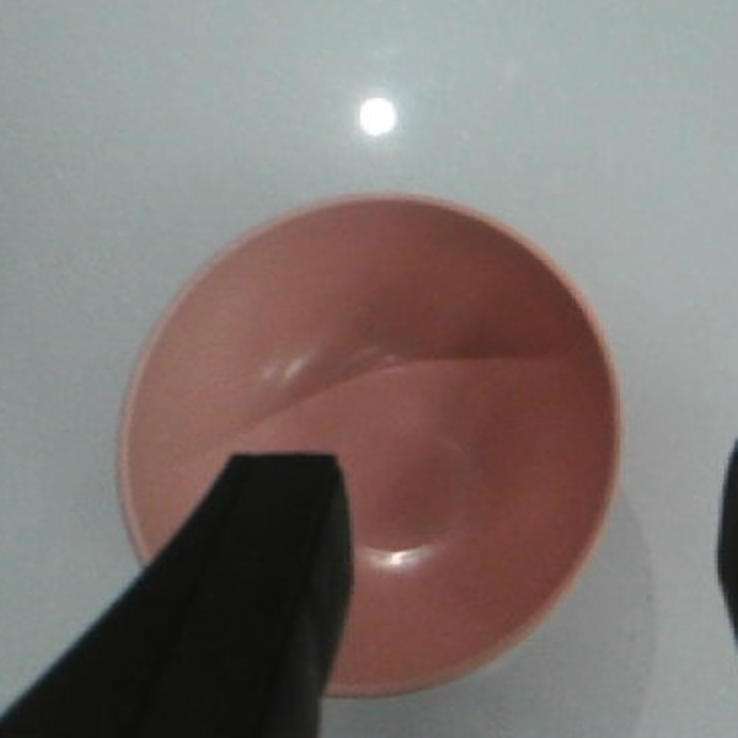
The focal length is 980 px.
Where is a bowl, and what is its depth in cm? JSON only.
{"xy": [391, 335], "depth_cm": 32.4}
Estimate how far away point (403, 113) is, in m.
0.379
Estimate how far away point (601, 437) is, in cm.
28.1
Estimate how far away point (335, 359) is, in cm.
32.1
